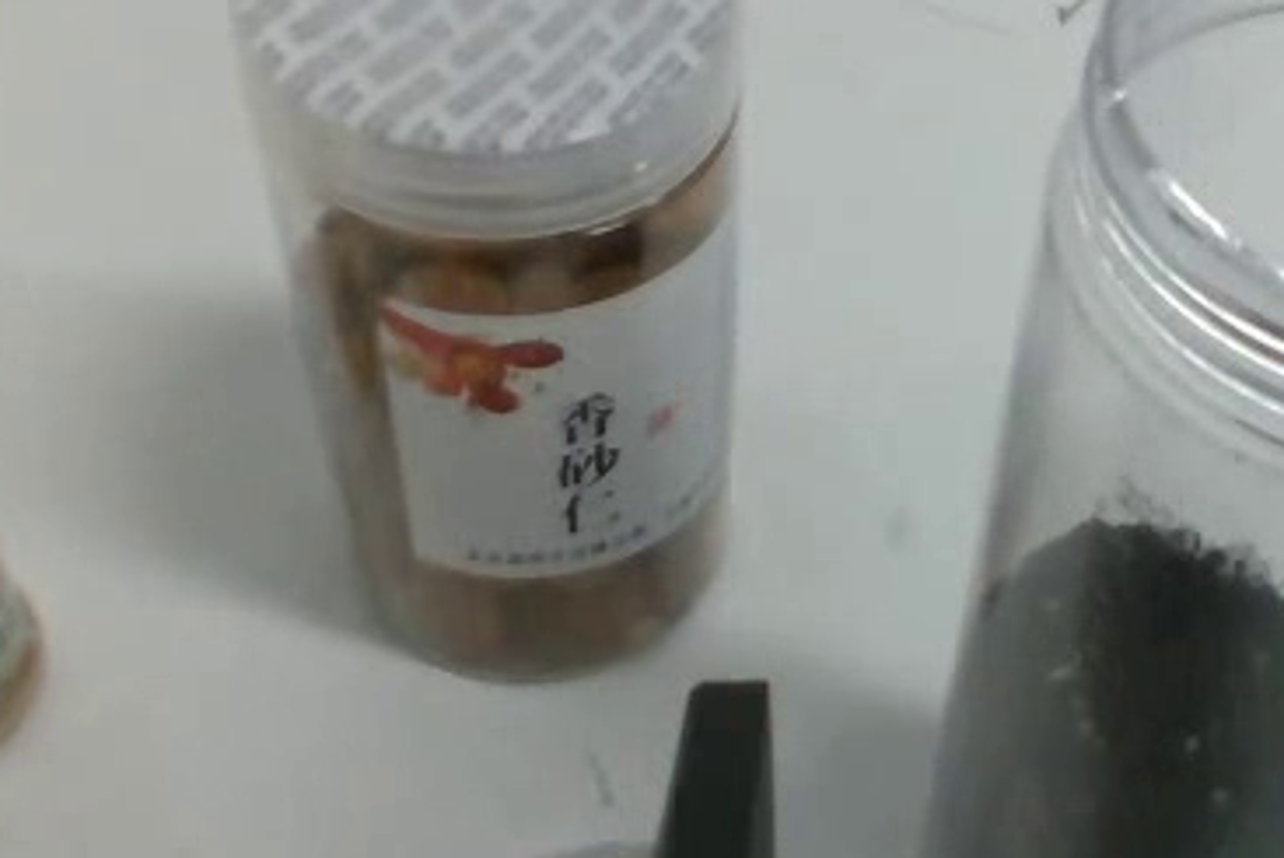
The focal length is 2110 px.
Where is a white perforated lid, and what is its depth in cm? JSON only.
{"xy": [484, 5], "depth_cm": 26.5}
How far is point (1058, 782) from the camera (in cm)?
23.4
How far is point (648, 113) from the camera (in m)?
0.257
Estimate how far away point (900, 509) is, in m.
0.368
